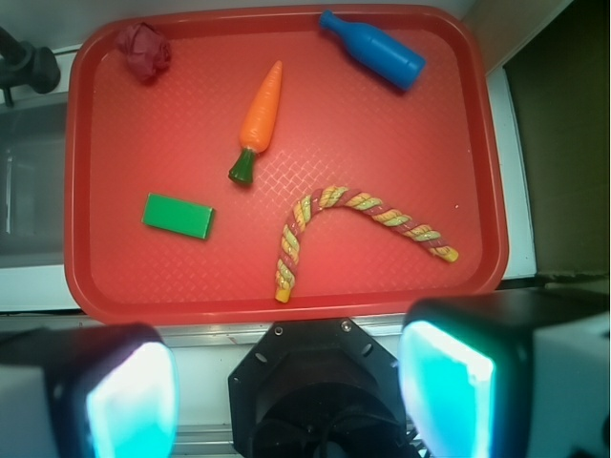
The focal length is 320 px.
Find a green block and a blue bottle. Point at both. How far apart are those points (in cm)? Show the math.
Green block: pixel (178, 216), depth ≈ 28.8 cm
Blue bottle: pixel (374, 51), depth ≈ 28.9 cm
Difference across the image ≈ 24.1 cm
Depth difference = 28.9 − 28.8 = 0.1 cm
Distance = √(difference across the image² + depth difference²) = √(24.1² + 0.1²) = 24.1 cm
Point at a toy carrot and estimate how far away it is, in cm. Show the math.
Pixel: (259, 118)
Opposite edges: (245, 118), (274, 127)
Size in pixels = √((274 − 245)² + (127 − 118)²) = 30 px
Actual size ≈ 2.8 cm
Depth = focal length × actual size / size in pixels = 320 × 2.8 / 30 = 29.9 cm
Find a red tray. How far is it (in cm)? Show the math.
Pixel: (94, 285)
Opposite edges: (65, 174), (495, 153)
Size in pixels = √((495 − 65)² + (174 − 153)²) = 431 px
Actual size ≈ 40.7 cm
Depth = focal length × actual size / size in pixels = 320 × 40.7 / 431 = 30.2 cm
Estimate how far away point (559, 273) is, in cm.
28.1
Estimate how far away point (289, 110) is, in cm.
30.7
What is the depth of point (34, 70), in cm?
29.0
